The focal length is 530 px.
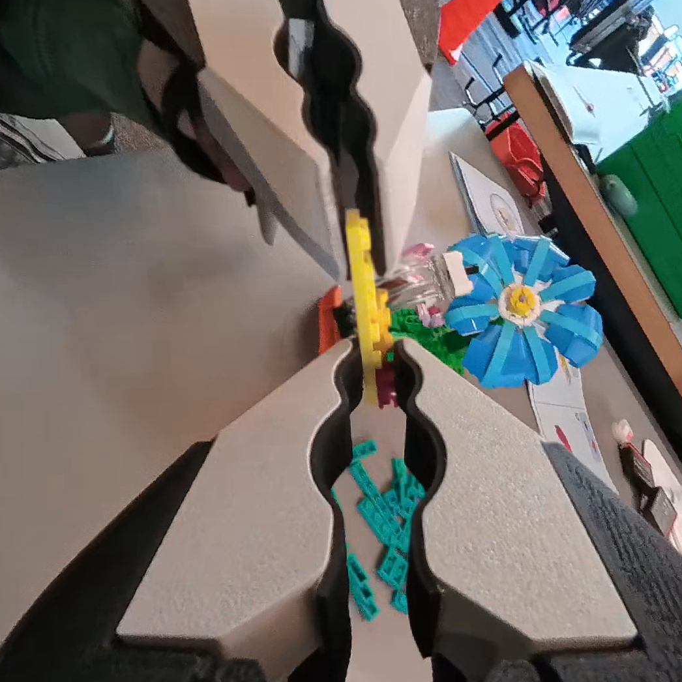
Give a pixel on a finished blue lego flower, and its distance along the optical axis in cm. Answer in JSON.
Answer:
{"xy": [523, 306], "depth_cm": 34.0}

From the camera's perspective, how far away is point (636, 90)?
1565mm

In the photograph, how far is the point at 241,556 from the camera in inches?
2.88

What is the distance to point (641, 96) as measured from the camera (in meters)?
1.609

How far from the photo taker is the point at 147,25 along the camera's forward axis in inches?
6.06

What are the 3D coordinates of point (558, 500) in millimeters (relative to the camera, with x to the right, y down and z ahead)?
(35, 26, 79)

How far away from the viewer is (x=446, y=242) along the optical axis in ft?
1.625

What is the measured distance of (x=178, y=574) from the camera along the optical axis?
71mm

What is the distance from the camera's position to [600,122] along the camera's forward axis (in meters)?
0.867

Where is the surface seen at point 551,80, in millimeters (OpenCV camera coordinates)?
(267, -317, 667)

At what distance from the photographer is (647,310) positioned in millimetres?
675
